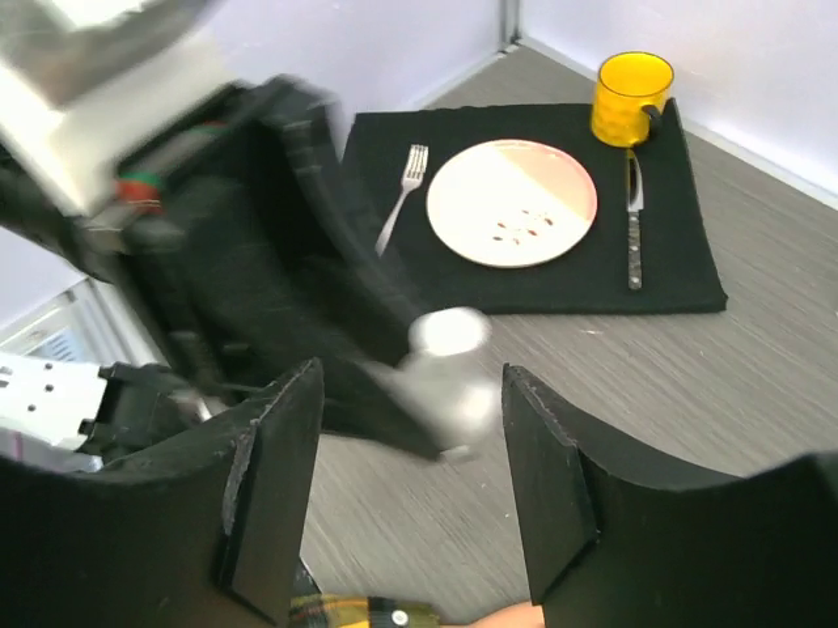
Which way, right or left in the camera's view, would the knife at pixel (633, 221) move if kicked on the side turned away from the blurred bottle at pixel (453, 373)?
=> Left.
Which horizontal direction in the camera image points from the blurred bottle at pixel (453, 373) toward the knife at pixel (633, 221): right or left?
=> Right.
